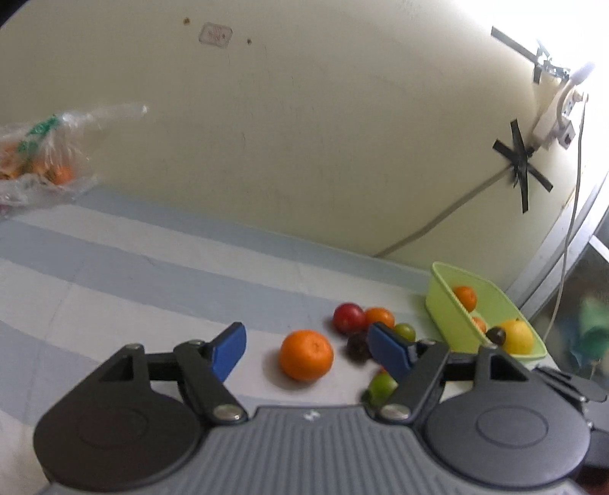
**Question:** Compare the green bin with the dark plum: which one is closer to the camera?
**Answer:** The dark plum.

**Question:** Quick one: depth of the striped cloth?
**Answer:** Around 8.9 inches.

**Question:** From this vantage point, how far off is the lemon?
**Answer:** Around 10.8 inches.

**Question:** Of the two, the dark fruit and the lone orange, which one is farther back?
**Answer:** The dark fruit.

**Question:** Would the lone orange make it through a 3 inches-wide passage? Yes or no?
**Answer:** Yes.

